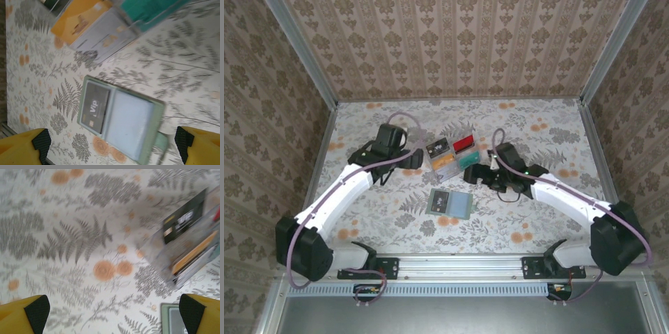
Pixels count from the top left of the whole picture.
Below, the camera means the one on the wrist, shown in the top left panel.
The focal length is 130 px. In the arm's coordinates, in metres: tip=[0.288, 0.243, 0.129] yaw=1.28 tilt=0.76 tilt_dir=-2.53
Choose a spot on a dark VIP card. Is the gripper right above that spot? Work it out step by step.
Dark VIP card: pixel (94, 107)
Going straight down, the gripper lands at: (160, 107)
Error right in the picture ≈ -0.118 m
Error up in the picture ≈ -0.009 m
Picture right, in the arm's axes = (cos(yaw), sin(yaw)) = (cos(1.28), sin(1.28)) = (0.287, 0.958)
Picture up, in the arm's axes = (-sin(yaw), cos(yaw)) = (-0.958, 0.287)
Move = error right * picture right + error up * picture up = -0.118 * (0.287, 0.958) + (-0.009) * (-0.958, 0.287) = (-0.025, -0.116) m
Goal = tip + move = (0.288, 0.243) + (-0.025, -0.116) = (0.263, 0.127) m
Distance to move = sqrt((-0.025)^2 + (-0.116)^2) = 0.119 m
Lined up (within 0.02 m)? 0.119 >= 0.02, so no
